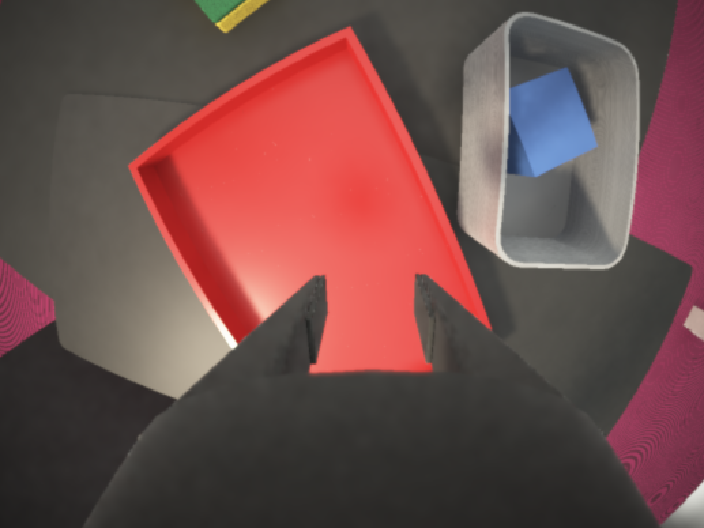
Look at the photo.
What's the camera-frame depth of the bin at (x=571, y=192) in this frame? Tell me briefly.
Around 236 millimeters.
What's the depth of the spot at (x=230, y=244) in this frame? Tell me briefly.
Around 258 millimeters.
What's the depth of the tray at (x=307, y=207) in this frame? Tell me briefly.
Around 249 millimeters.
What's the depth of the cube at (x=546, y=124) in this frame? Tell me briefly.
Around 174 millimeters.
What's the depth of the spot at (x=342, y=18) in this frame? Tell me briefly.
Around 210 millimeters.
